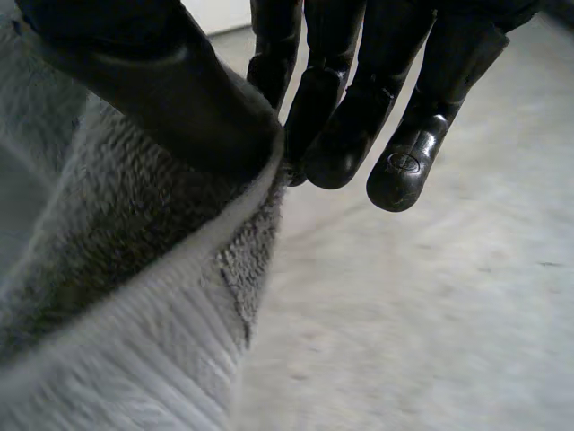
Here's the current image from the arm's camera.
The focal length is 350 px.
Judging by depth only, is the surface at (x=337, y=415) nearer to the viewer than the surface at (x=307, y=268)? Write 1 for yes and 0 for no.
1
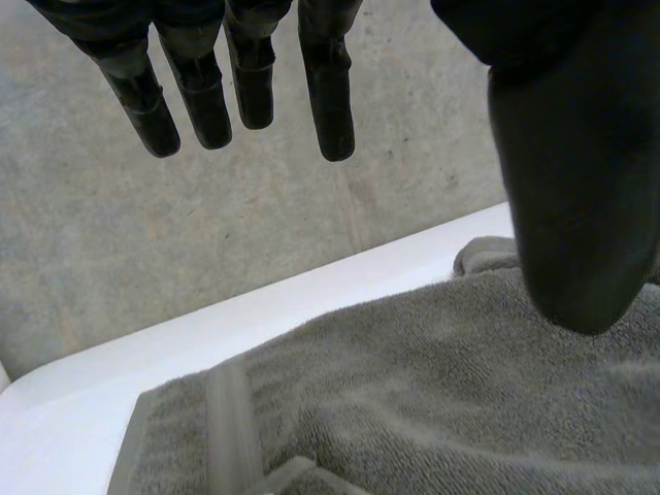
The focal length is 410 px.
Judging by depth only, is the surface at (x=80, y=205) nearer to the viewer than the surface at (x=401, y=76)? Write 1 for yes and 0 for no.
1
